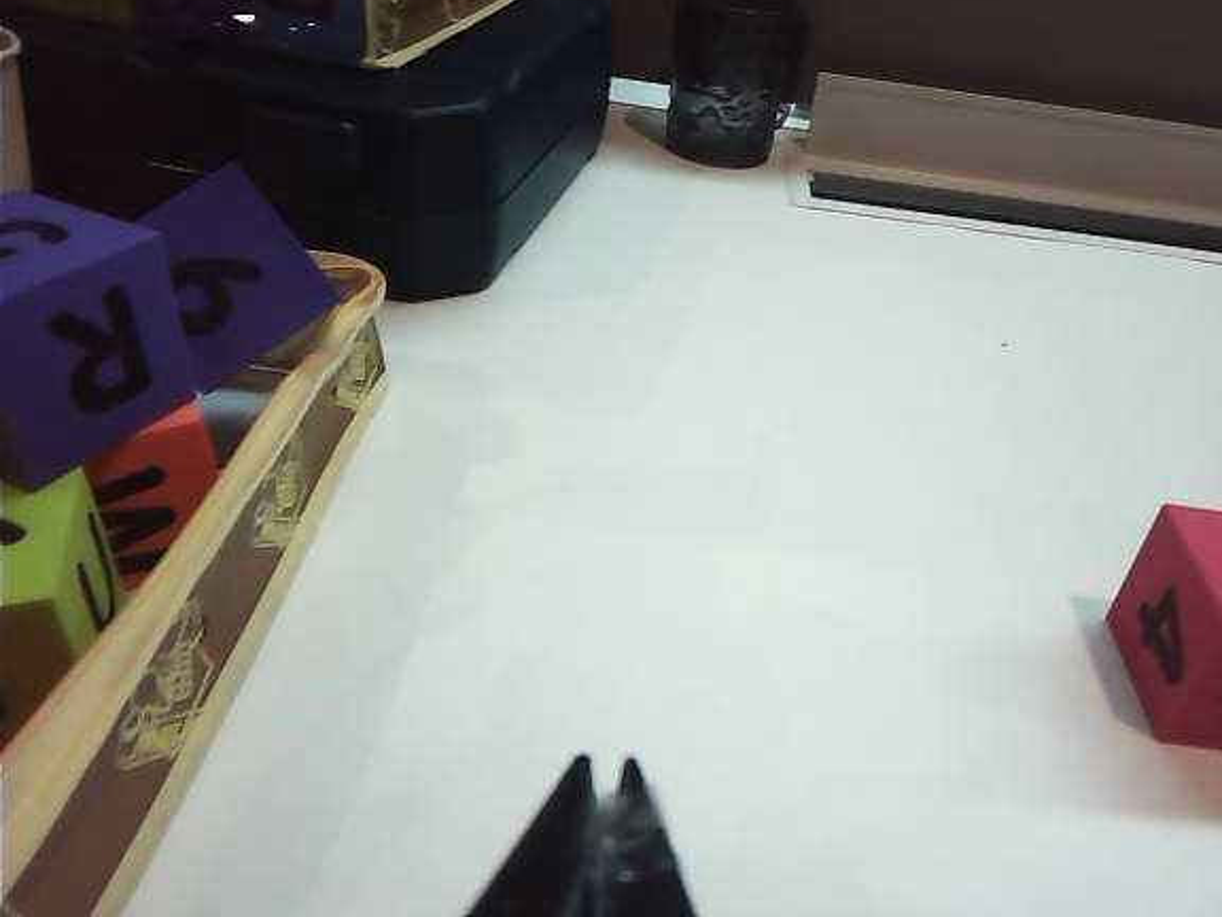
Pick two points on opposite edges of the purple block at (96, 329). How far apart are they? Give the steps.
Physical span ~ 6.0 cm
Endpoints: (96, 215), (96, 453)
Span in pixels = 453 - 215 = 238 px
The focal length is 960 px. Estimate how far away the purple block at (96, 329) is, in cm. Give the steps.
Depth = focal length * physical span / span in pixels = 960 * 6.0 / 238 = 24.2 cm
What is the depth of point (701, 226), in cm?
55.7
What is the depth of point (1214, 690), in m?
0.27
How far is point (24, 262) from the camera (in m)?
0.23
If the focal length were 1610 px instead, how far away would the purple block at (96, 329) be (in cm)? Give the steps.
Depth = focal length * physical span / span in pixels = 1610 * 6.0 / 238 = 40.6 cm
